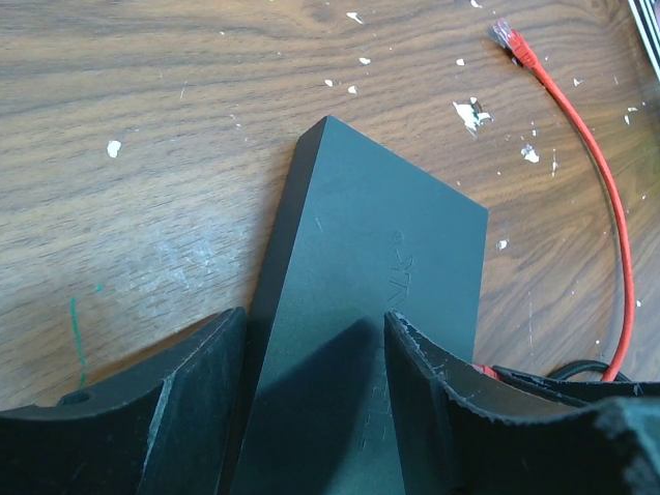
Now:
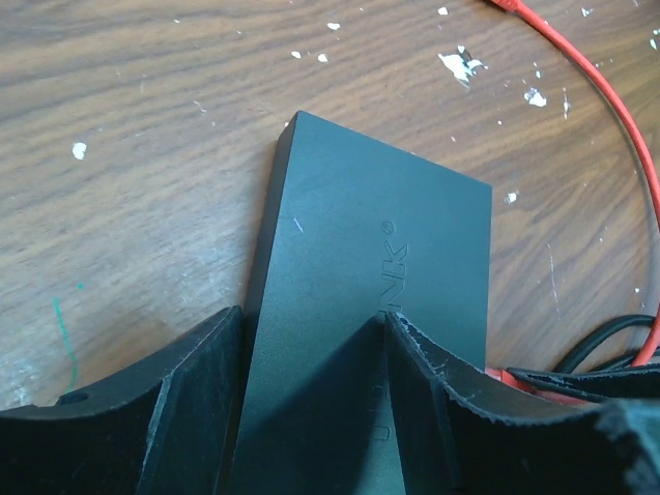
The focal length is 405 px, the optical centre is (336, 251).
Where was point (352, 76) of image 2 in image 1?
[377, 111]
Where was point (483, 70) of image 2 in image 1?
[489, 123]
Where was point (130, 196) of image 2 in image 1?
[158, 201]
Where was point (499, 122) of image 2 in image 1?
[498, 173]
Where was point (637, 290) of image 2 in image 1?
[598, 342]
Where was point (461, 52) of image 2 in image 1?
[473, 103]
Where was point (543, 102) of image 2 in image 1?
[536, 159]
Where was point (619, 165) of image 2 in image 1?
[592, 224]
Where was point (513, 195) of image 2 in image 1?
[504, 242]
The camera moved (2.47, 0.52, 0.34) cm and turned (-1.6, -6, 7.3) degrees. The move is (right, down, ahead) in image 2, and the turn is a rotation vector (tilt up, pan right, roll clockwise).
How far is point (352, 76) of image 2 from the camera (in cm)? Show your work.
Same point in image 1: (377, 111)
Lens distortion: small
Without the rotation = (377, 111) rotated by (1.6, 6, -7.3) degrees = (402, 89)
Disparity in x = 402 - 352 = 50 px
Pixels from centre = 402 - 336 = 66 px
Depth = (focal length * move right - pixels from centre * move ahead) / disparity = (405 * 2.47 - 66 * 0.34) / 50 = (1000.35 - 22.44) / 50 = 977.91 / 50 = 19.6 cm
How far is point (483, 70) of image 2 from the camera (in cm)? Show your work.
Same point in image 1: (489, 123)
Lens distortion: small
Without the rotation = (489, 123) rotated by (1.6, 6, -7.3) degrees = (522, 82)
Disparity in x = 522 - 483 = 39 px
Pixels from centre = 522 - 336 = 186 px
Depth = (focal length * move right - pixels from centre * move ahead) / disparity = (405 * 2.47 - 186 * 0.34) / 39 = (1000.35 - 63.24) / 39 = 937.11 / 39 = 24.0 cm
